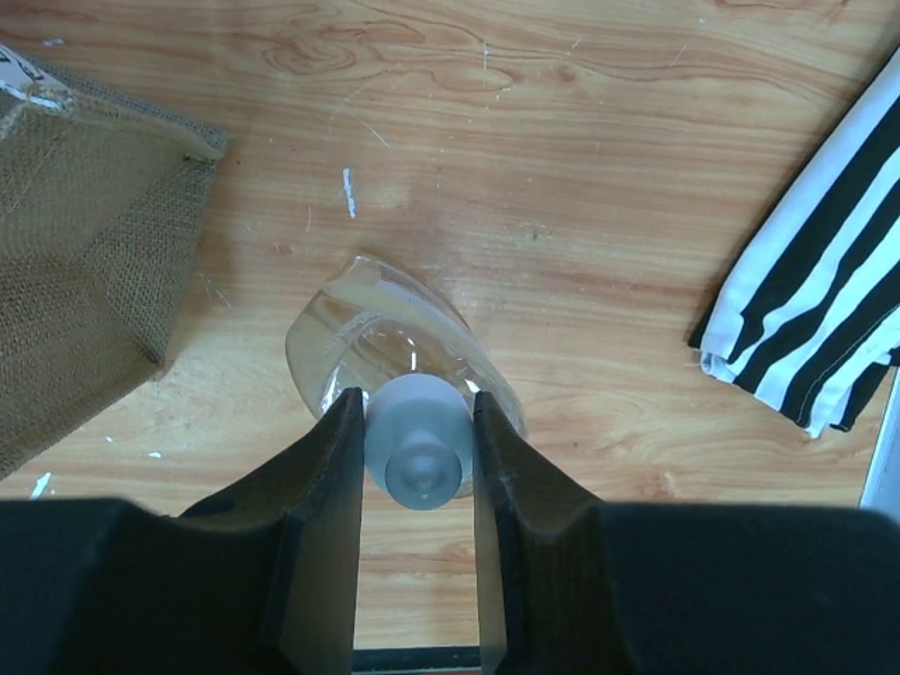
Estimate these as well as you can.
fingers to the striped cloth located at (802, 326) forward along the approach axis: 140 millimetres
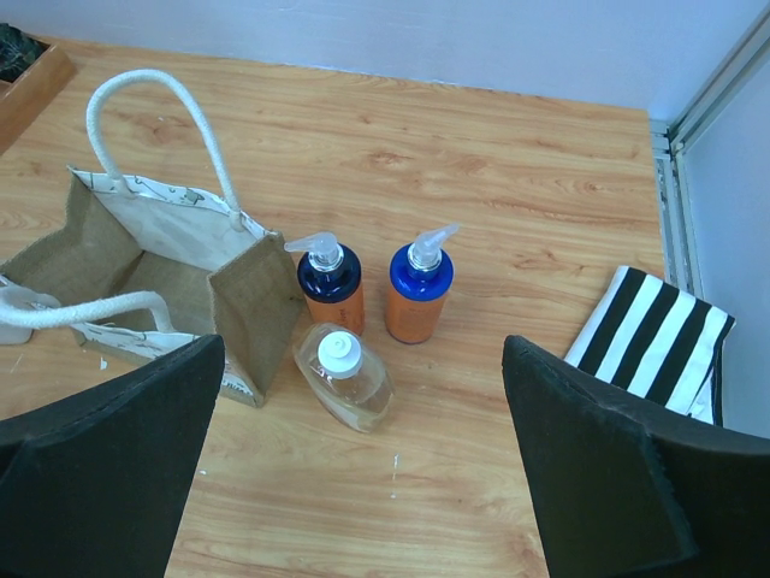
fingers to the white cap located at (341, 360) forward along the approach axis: 89 millimetres
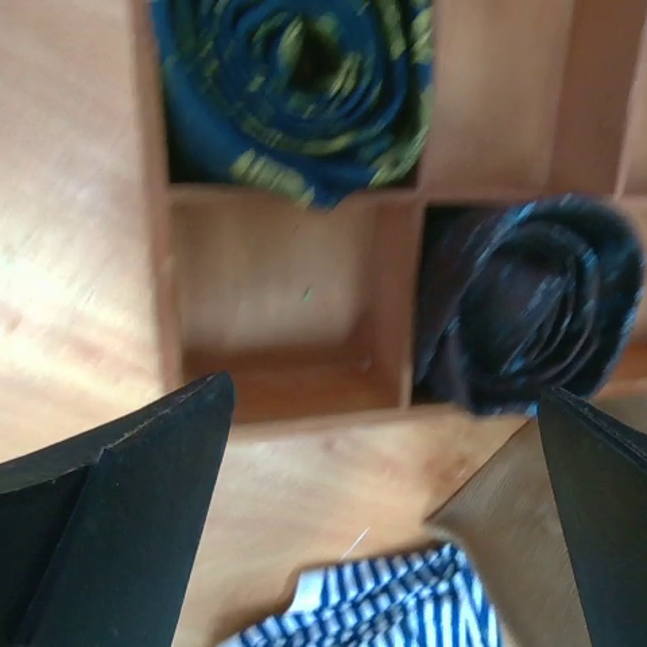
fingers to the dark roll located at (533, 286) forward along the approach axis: 56 millimetres
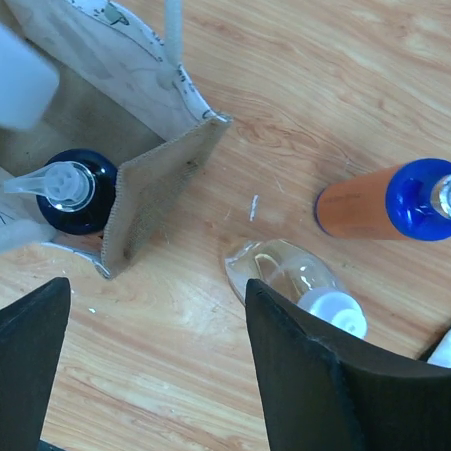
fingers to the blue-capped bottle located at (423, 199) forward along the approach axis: 93 millimetres
